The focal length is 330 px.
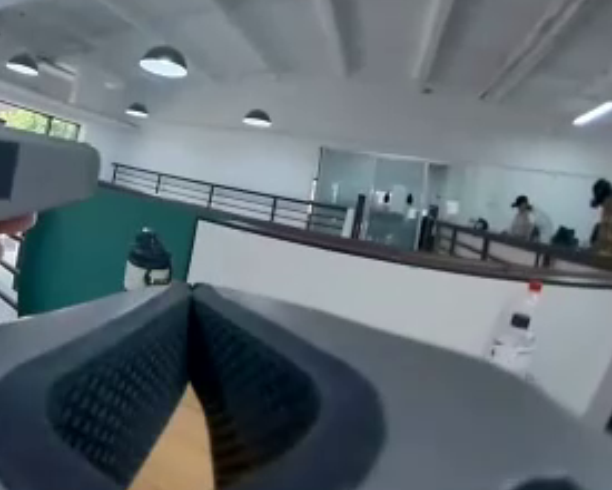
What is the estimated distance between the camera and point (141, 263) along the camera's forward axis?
564mm

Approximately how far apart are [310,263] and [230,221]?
0.254 metres

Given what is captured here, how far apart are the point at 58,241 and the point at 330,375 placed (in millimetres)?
1247

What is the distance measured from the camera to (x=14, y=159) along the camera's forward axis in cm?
7.6

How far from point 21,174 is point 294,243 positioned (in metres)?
0.856

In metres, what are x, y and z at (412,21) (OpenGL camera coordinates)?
(1.531, 2.621, -3.693)

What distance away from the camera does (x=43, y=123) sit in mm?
4211

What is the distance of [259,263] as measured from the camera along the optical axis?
0.956 meters

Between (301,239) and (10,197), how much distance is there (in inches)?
34.03

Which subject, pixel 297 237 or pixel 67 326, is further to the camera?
pixel 297 237

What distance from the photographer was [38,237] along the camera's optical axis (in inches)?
38.93

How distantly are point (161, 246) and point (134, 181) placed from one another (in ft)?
19.177

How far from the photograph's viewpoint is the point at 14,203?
0.083 meters

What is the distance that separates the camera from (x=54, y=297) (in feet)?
3.355

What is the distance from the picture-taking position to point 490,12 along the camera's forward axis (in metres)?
3.237

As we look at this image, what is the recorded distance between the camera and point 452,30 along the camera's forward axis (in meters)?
3.728

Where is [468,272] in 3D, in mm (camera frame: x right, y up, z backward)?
(402, -83, -884)

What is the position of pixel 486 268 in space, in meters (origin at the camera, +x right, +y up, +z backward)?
(0.457, -0.078, -0.899)

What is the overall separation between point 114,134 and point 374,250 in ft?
19.207
